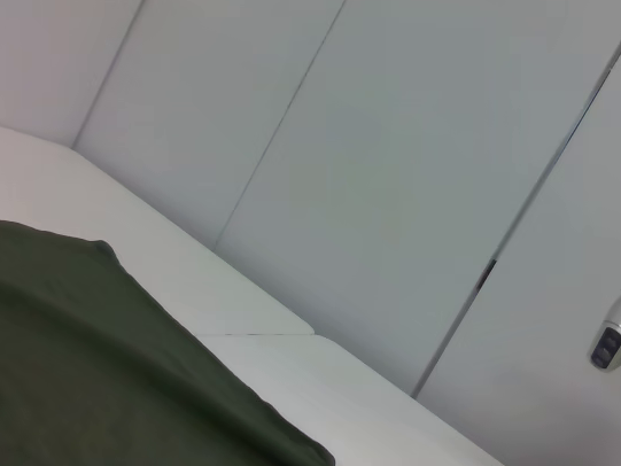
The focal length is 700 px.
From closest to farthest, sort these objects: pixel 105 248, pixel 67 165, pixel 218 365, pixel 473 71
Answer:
pixel 218 365 → pixel 105 248 → pixel 473 71 → pixel 67 165

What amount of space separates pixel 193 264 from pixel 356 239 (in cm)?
22.3

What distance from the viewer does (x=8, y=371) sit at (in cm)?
45.5

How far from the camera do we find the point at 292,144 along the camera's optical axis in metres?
1.025

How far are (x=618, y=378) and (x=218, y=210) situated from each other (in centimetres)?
59.4

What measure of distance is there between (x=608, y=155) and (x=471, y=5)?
0.271 meters

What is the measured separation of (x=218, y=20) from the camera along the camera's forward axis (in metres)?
1.095

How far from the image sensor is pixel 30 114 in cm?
109.8

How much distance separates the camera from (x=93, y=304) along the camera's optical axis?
0.610m

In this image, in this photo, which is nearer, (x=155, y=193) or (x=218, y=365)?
(x=218, y=365)

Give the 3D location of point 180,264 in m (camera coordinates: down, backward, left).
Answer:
(0.040, -0.894, 0.165)

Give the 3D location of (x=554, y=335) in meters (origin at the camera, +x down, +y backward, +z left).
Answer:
(0.122, -0.835, -0.291)

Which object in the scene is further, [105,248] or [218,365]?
[105,248]

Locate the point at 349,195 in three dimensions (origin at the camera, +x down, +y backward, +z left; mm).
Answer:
(-52, -974, -55)

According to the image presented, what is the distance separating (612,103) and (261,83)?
0.493 m

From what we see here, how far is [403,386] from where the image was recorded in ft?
2.978

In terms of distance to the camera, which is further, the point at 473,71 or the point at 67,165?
the point at 67,165

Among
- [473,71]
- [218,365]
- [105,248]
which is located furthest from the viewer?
[473,71]

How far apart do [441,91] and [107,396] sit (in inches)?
24.50

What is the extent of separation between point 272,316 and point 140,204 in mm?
315

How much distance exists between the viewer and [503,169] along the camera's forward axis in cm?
88.2

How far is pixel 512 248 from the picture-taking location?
0.867 m

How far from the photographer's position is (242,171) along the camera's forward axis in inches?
41.64
